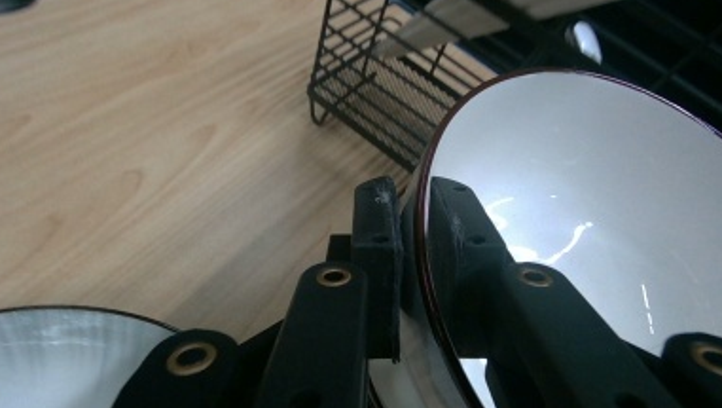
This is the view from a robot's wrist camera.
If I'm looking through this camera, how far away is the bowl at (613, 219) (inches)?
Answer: The bowl at (613, 219) sits about 7.1 inches away.
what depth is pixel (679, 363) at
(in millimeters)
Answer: Estimated at 55 millimeters.
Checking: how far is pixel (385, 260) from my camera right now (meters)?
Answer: It's about 0.081 meters away.
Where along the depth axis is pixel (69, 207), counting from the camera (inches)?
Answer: Estimated at 7.9 inches.
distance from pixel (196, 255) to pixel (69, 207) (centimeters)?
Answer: Roughly 6.4 centimeters in a straight line.
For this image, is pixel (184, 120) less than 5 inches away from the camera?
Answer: No.
